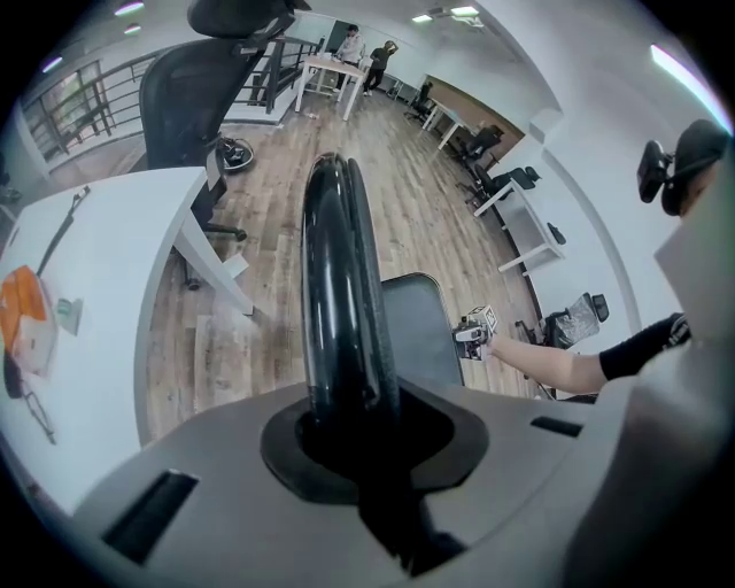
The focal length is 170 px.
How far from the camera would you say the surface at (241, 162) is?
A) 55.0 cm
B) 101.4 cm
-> B
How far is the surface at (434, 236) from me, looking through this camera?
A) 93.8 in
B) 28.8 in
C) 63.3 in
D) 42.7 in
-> C
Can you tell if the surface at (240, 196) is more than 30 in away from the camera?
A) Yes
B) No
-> A
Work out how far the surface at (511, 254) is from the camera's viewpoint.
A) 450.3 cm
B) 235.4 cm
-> B
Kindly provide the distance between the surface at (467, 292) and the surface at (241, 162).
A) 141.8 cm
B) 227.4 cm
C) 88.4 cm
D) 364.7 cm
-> B
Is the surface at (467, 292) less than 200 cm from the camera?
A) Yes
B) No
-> A
